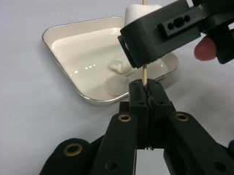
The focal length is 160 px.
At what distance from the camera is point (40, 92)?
0.181 meters

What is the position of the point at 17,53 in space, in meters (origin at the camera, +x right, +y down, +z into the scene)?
(-0.129, -0.045, 0.217)

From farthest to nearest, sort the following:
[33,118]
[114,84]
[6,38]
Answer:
[6,38], [114,84], [33,118]

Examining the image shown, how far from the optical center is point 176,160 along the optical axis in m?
0.066

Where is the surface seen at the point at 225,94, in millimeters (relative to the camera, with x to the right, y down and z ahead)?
(157, 10, 217)

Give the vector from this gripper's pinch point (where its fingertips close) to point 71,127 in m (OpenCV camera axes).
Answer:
(-0.063, 0.031, 0.047)

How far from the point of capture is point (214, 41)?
4.44 inches

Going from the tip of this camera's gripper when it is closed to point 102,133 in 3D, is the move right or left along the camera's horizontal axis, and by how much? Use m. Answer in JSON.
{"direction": "left", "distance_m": 0.032}

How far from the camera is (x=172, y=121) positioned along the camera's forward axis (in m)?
0.068

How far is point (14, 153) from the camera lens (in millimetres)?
139

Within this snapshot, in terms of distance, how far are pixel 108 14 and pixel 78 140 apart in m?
0.310

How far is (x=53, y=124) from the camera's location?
159 mm

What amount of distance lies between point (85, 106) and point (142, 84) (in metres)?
0.095

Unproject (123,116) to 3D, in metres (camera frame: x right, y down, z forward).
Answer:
(0.003, 0.013, 0.073)

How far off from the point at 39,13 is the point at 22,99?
187mm

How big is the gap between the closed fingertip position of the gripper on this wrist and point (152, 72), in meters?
0.120

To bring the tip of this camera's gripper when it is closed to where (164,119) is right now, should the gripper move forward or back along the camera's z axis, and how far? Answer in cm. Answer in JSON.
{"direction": "back", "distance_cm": 3.7}

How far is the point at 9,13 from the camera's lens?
27.6 cm

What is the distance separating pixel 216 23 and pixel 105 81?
139 mm

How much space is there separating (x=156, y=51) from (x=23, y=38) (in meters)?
0.223

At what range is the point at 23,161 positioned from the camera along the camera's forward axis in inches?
5.33

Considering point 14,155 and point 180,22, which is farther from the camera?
point 14,155

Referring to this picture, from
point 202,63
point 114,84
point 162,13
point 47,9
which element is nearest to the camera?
point 162,13

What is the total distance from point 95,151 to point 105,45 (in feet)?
0.681

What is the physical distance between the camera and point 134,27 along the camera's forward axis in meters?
0.084

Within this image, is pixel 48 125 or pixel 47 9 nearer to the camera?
pixel 48 125

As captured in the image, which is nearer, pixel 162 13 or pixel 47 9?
pixel 162 13
